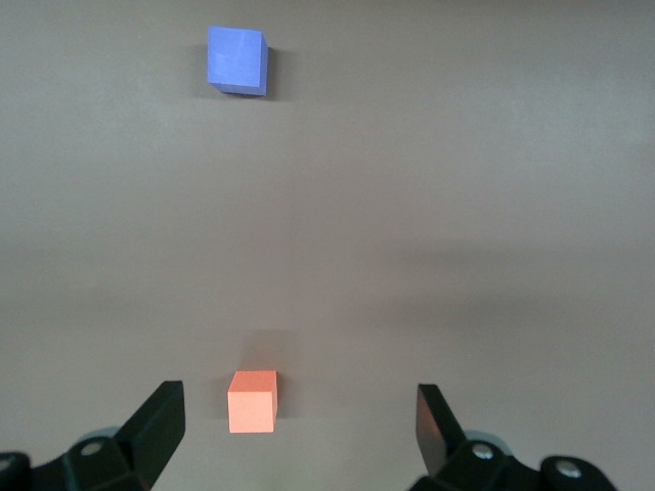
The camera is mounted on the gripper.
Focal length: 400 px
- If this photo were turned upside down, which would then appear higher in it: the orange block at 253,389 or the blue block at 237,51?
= the orange block
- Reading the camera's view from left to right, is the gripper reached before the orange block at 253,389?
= no
